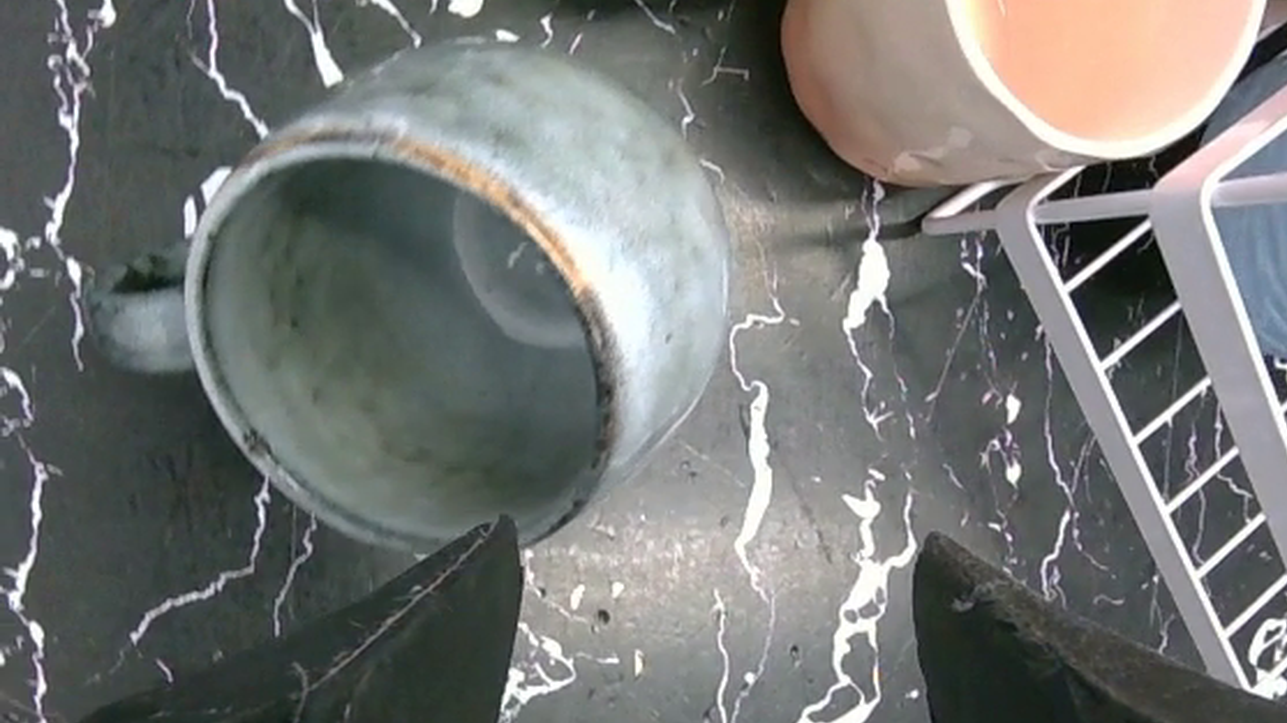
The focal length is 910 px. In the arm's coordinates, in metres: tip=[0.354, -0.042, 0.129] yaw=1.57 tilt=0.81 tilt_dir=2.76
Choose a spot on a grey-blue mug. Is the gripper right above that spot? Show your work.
Grey-blue mug: pixel (444, 301)
Going straight down, the gripper lands at: (571, 451)
Error right in the picture ≈ -0.034 m
Error up in the picture ≈ 0.041 m
Picture right, in the arm's axes = (cos(yaw), sin(yaw)) = (cos(1.57), sin(1.57)) = (0.001, 1.000)
Picture up, in the arm's axes = (-sin(yaw), cos(yaw)) = (-1.000, 0.001)
Move = error right × picture right + error up × picture up = -0.034 × (0.001, 1.000) + 0.041 × (-1.000, 0.001) = (-0.041, -0.034) m
Target = tip + move = (0.354, -0.042) + (-0.041, -0.034) = (0.313, -0.076) m
Distance to move = √((-0.041)² + (-0.034)²) = 0.053 m
Lined up (within 0.02 m)? 0.053 ≥ 0.02, so no
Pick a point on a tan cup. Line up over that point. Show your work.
Tan cup: pixel (920, 47)
Going straight down, the gripper lands at: (571, 451)
Error right in the picture ≈ 0.059 m
Error up in the picture ≈ 0.094 m
Picture right, in the arm's axes = (cos(yaw), sin(yaw)) = (cos(1.57), sin(1.57)) = (0.001, 1.000)
Picture up, in the arm's axes = (-sin(yaw), cos(yaw)) = (-1.000, 0.001)
Move = error right × picture right + error up × picture up = 0.059 × (0.001, 1.000) + 0.094 × (-1.000, 0.001) = (-0.094, 0.059) m
Target = tip + move = (0.354, -0.042) + (-0.094, 0.059) = (0.260, 0.017) m
Distance to move = √((-0.094)² + 0.059²) = 0.111 m
Lined up before the move (within 0.02 m)? 0.111 ≥ 0.02, so no
